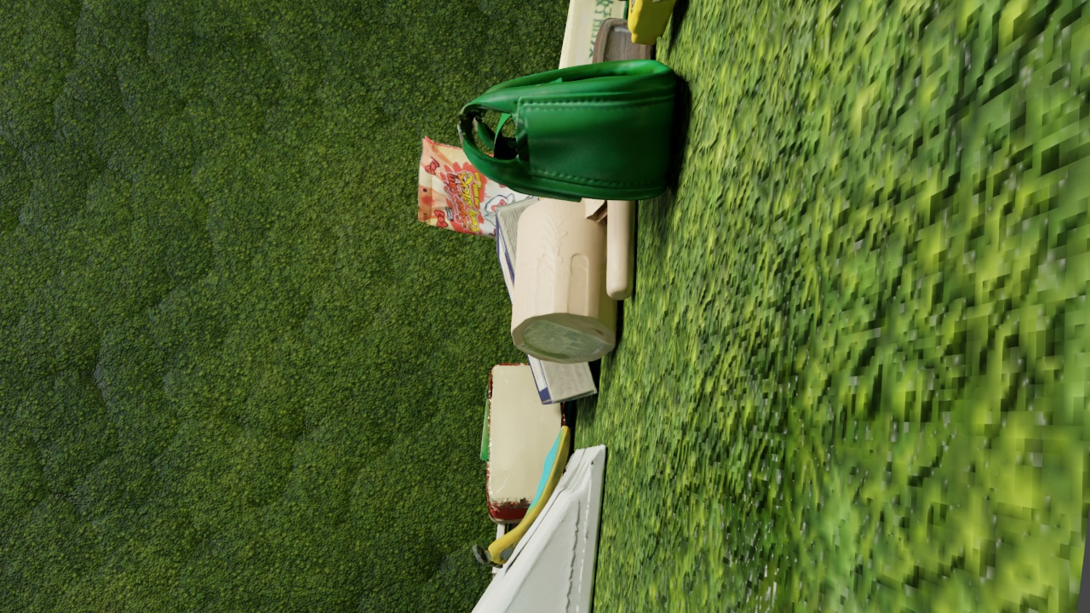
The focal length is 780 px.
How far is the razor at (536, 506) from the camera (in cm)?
66.2
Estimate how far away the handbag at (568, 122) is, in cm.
45.3
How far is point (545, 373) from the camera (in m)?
0.735
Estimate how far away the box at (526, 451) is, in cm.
85.4
